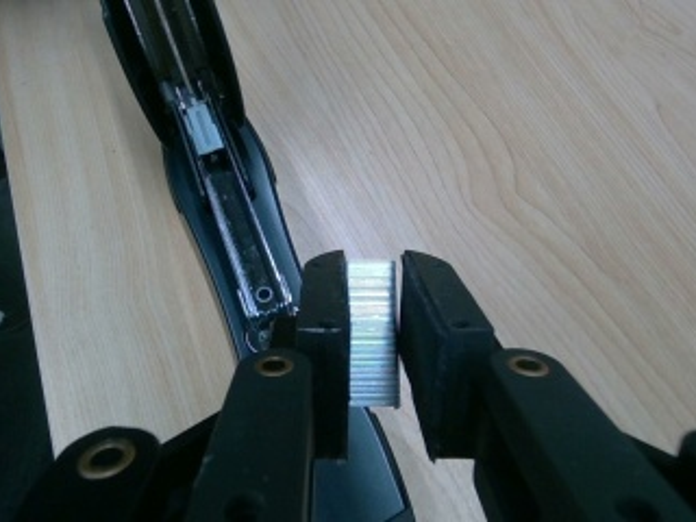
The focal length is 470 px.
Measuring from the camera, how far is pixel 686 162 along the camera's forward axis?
0.264 meters

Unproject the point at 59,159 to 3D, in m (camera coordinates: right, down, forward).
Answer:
(-0.162, -0.057, 0.260)

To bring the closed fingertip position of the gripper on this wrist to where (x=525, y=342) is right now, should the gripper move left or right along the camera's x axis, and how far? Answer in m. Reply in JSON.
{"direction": "right", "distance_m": 0.076}

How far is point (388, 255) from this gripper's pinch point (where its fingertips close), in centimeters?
12.6

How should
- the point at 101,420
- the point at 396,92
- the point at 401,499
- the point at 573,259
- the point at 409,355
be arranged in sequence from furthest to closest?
the point at 396,92 > the point at 573,259 > the point at 101,420 > the point at 401,499 > the point at 409,355

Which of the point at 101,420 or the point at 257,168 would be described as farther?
the point at 257,168

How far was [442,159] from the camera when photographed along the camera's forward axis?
0.263 meters

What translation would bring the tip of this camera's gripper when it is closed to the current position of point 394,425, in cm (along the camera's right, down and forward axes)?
(1.5, 6.4, 9.1)

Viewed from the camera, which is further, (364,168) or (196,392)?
(364,168)

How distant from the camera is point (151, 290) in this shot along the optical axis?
0.747 feet

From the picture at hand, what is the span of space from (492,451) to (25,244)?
0.253 metres

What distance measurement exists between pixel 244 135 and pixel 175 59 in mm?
48

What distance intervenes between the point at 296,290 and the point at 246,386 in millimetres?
139

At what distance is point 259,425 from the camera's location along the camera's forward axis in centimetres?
5.8

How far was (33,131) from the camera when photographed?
10.54 inches

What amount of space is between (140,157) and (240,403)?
0.778 ft

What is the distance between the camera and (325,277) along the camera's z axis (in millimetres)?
93

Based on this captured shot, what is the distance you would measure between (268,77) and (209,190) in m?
0.117

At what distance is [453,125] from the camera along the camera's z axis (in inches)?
10.76

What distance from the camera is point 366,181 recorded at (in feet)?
0.841

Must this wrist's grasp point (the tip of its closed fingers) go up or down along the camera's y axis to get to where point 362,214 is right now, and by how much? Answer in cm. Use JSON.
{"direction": "up", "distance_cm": 3.1}

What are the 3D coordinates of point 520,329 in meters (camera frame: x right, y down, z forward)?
(0.081, 0.032, 0.223)

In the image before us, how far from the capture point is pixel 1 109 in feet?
0.899

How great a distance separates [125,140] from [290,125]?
0.095 m

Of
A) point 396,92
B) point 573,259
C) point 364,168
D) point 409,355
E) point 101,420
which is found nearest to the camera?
point 409,355

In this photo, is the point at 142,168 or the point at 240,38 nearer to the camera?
the point at 142,168

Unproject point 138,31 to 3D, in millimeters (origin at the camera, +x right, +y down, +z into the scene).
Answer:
(-92, -101, 204)
